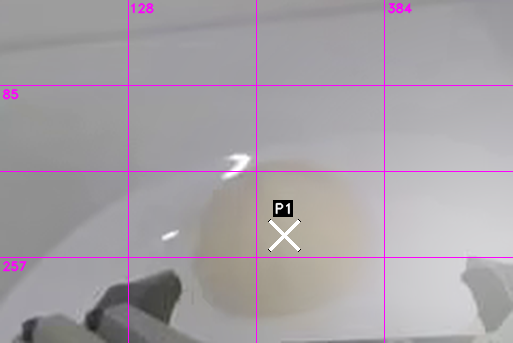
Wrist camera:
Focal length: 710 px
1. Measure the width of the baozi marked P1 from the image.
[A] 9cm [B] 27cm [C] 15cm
A
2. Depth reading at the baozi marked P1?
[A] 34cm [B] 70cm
A
